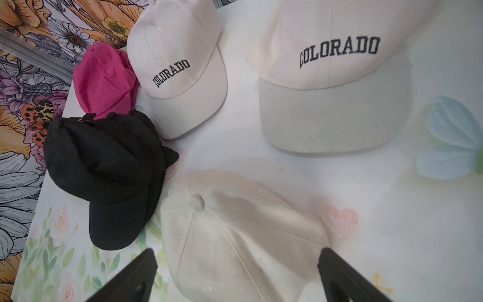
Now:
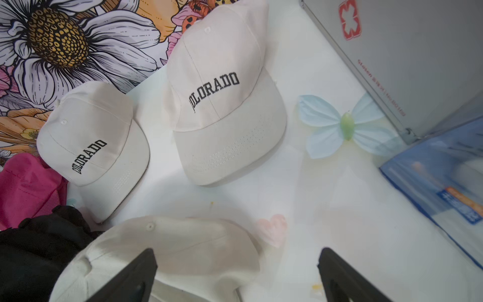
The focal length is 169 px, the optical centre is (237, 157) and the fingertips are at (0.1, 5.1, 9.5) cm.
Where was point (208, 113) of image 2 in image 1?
[318, 75]
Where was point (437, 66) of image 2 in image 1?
out of view
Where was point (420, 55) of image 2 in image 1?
out of view
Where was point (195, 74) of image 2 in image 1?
[327, 24]
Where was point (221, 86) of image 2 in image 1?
[352, 49]
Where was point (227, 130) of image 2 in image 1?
[331, 103]
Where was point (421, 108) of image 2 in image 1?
out of view
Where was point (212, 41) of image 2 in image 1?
out of view
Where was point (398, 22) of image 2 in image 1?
out of view
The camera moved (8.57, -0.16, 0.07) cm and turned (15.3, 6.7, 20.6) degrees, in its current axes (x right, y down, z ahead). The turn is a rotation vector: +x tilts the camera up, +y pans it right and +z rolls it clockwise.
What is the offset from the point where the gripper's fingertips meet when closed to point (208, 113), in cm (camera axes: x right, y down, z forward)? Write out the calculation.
Match in image 1: (318, 75)
Lens distortion: small
Without the rotation = (318, 75) rotated by (-15.3, -6.7, -20.6) degrees = (267, 110)
Shift in x = 267 - 208 = 59 px
Pixels from centre = 267 - 237 = 30 px
Depth = (focal length * move right - pixels from centre * move ahead) / shift = (169 * 8.57 - 30 * 0.07) / 59 = (1448.33 - 2.1) / 59 = 1446.23 / 59 = 24.5 cm
Right of the camera ≈ -4.2 cm
Down from the camera ≈ -6.1 cm
From the fingertips = (right, down, depth) - fingertips = (-4.2, -6.1, 24.5) - (0.1, 5.1, 9.5) = (-4.3, -11.2, 15.0) cm
Between the fingers? no
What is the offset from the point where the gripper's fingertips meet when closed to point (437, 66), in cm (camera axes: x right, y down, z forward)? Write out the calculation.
Match in image 1: out of view, so can't triangulate
Depth ≈ 10.8 cm
Right of the camera ≈ 12.8 cm
Down from the camera ≈ -5.5 cm
From the fingertips = (right, down, depth) - fingertips = (12.8, -5.5, 10.8) - (0.1, 5.1, 9.5) = (12.7, -10.6, 1.3) cm
Between the fingers? no
